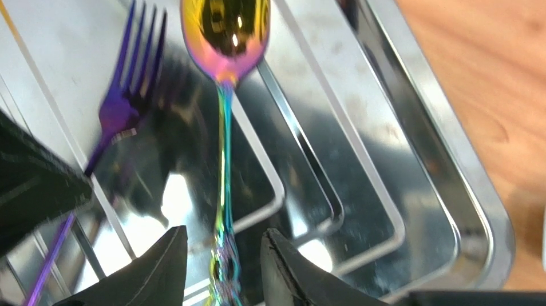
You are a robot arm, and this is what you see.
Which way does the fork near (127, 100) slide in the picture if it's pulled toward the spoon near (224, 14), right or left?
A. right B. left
A
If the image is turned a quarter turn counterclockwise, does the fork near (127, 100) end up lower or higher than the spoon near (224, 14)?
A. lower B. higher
A
